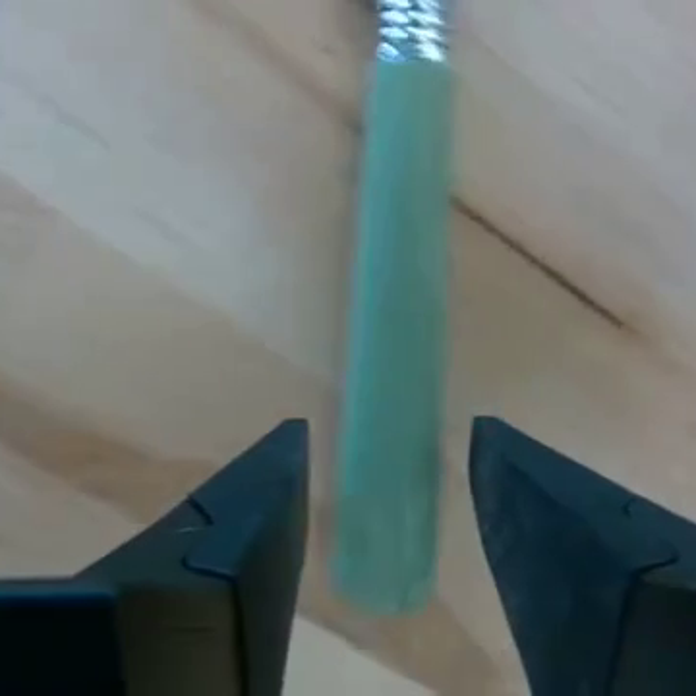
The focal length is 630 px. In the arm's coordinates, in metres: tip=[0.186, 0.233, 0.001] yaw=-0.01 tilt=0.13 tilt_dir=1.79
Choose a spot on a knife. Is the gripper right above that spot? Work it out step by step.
Knife: at (393, 331)
Where the gripper would land: (402, 438)
Error right in the image ~ -0.001 m
Error up in the image ~ 0.020 m
Image right, in the arm's axes = (cos(yaw), sin(yaw)) = (cos(-0.01), sin(-0.01)) = (1.000, -0.010)
Image up, in the arm's axes = (-sin(yaw), cos(yaw)) = (0.010, 1.000)
Move = error right * image right + error up * image up = -0.001 * (1.000, -0.010) + 0.020 * (0.010, 1.000) = (-0.001, 0.020) m
Goal = tip + move = (0.186, 0.233) + (-0.001, 0.020) = (0.185, 0.253) m
Length of the move = sqrt((-0.001)**2 + 0.020**2) = 0.02002 m
Lined up (within 0.02 m)? 0.02002 >= 0.02, so no
